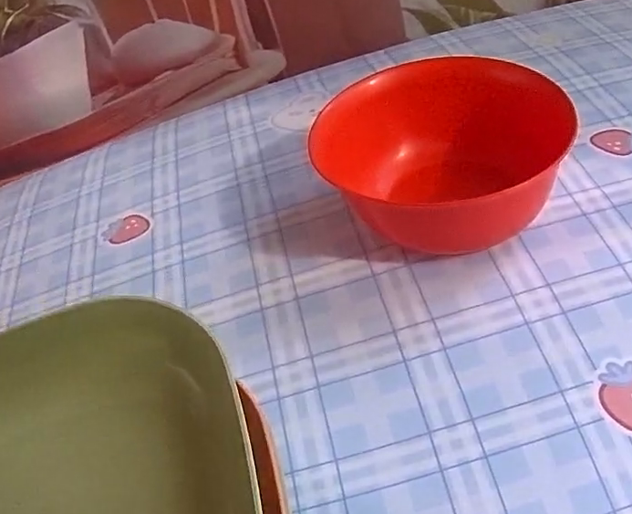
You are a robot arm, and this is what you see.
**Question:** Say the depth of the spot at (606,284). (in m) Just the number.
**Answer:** 0.266

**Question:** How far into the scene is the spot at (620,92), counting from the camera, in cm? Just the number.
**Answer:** 36.5

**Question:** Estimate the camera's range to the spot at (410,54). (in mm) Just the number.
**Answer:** 455

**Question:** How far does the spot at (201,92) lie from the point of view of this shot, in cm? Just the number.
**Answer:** 58.1

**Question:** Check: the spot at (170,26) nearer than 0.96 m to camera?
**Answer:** yes

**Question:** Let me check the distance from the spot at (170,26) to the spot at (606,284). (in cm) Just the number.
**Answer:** 41.5

